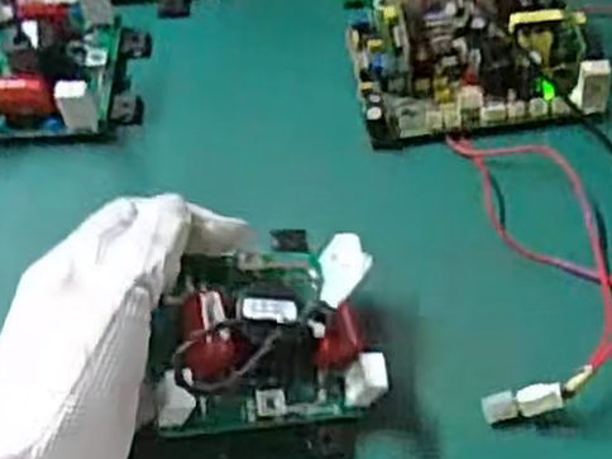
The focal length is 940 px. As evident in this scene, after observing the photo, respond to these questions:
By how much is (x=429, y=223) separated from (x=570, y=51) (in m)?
0.12

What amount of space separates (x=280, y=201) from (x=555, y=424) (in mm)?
165

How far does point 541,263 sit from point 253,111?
0.558 ft

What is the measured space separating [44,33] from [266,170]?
13.3 cm

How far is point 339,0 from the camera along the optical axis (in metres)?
0.54

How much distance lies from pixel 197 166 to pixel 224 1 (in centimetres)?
13.0

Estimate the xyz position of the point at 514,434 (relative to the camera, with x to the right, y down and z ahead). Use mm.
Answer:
(85, 84, 376)

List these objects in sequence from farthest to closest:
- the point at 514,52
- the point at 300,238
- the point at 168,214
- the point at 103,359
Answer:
the point at 514,52 → the point at 300,238 → the point at 168,214 → the point at 103,359

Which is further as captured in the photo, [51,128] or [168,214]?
[51,128]

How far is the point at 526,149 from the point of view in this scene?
457 millimetres

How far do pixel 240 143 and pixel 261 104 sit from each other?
0.03m

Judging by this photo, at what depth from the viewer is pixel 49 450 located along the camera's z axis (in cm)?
28.8

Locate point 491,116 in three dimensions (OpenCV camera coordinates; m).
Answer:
(0.093, -0.057, 0.467)

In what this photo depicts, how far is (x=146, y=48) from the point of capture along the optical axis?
52.2 cm

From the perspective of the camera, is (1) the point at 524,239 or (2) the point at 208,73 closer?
(1) the point at 524,239

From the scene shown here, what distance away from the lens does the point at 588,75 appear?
0.46 metres

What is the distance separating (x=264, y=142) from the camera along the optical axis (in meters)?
0.48

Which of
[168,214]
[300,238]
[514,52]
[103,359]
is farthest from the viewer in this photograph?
[514,52]

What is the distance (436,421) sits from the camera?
1.257 ft

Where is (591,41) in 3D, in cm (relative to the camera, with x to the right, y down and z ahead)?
(14.9, -9.9, 47.9)

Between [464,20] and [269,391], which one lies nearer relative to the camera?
[269,391]

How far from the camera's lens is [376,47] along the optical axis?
0.49 meters

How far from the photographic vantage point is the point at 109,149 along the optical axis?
0.48m
